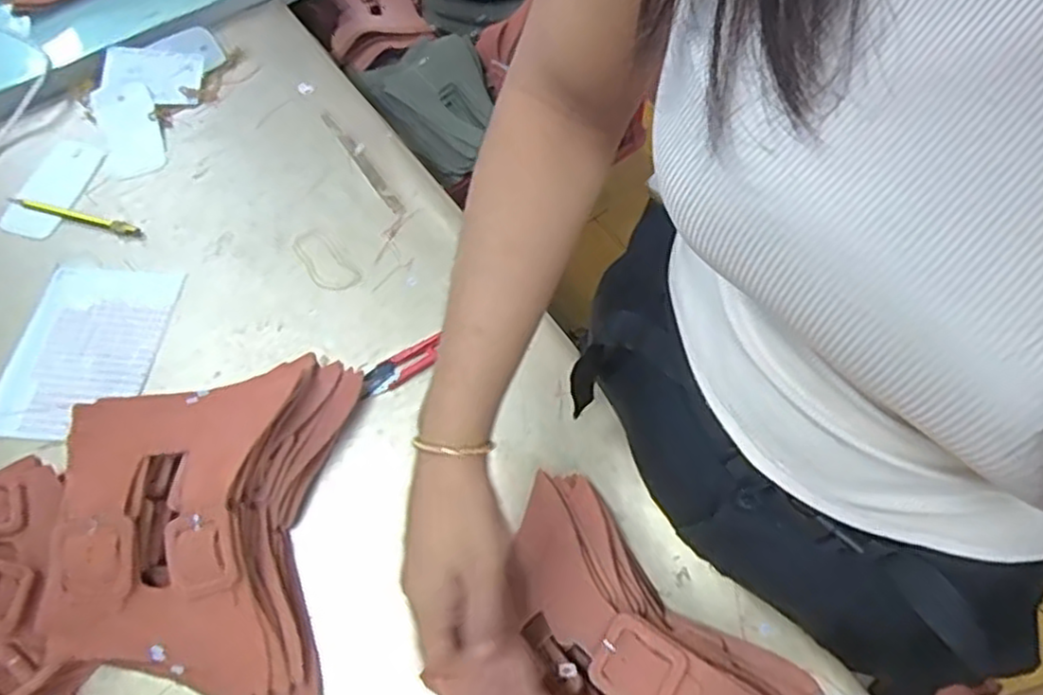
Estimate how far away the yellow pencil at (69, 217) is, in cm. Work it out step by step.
Edges: (11, 201), (142, 234)
Real size parallel to the image plane ≈ 12.3 cm
Size in the image = √((142 - 11)² + (234 - 201)²) = 135 px
Focal length ≈ 710 px
Distance from the camera = focal length · real size / size in the image = 710 · 12.3 / 135 = 64.7 cm
